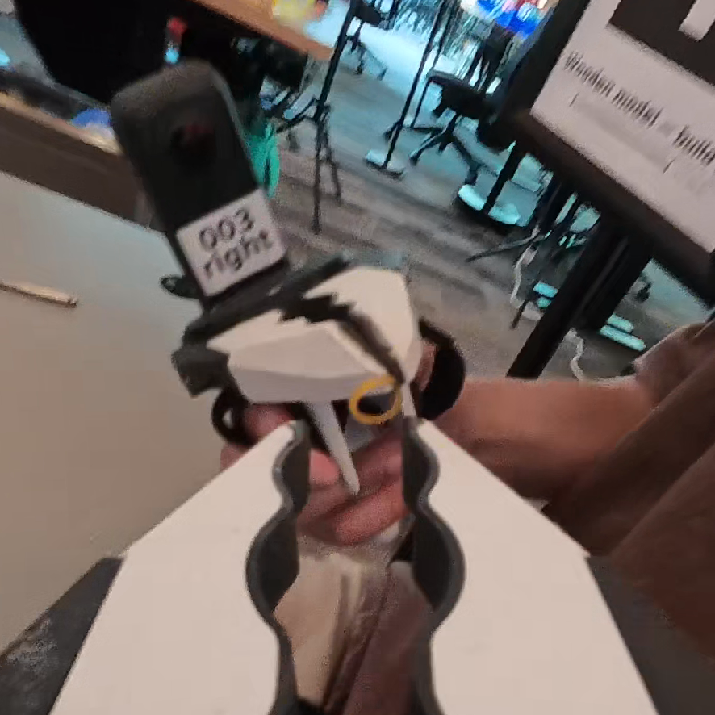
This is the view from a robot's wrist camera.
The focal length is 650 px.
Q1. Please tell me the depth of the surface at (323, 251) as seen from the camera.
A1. 2.56 m

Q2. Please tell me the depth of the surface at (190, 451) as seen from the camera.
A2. 0.37 m

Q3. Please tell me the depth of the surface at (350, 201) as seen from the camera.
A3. 3.19 m

